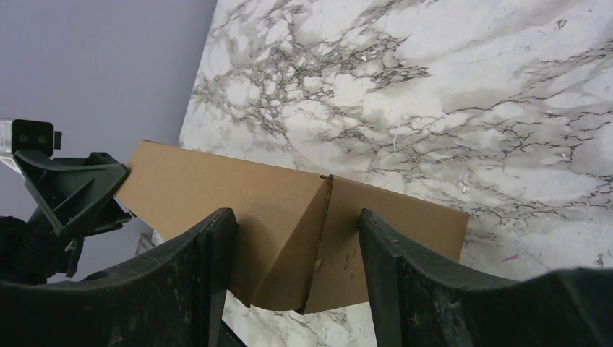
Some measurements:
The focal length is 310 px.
> Judging from the image, how far is pixel x=431, y=136 from pixel x=20, y=181?
A. 47.4 centimeters
B. 70.9 centimeters
B
> what is distance of pixel x=204, y=257 to the camera
A. 10.1 centimeters
B. 20.8 centimeters
A
> What is the depth value of pixel x=267, y=240?
A. 13.0 centimeters
B. 7.3 centimeters
A
> Pixel x=427, y=153 is how far from the camera?
A. 64.5 centimeters
B. 29.6 centimeters
B
> Pixel x=74, y=101 — depth?
A. 60.4 centimeters
B. 143.7 centimeters
C. 93.2 centimeters
A
> From where this photo was taken, how far away is pixel x=431, y=136?
A. 29.6 centimeters
B. 53.4 centimeters
A
> If I'm looking through this camera, how far away is pixel x=351, y=19?
A. 39.7 centimeters
B. 21.1 centimeters
A
> Tell me how far it is between pixel x=351, y=19 and pixel x=427, y=153.
A. 35.2 centimeters
B. 21.2 centimeters
B
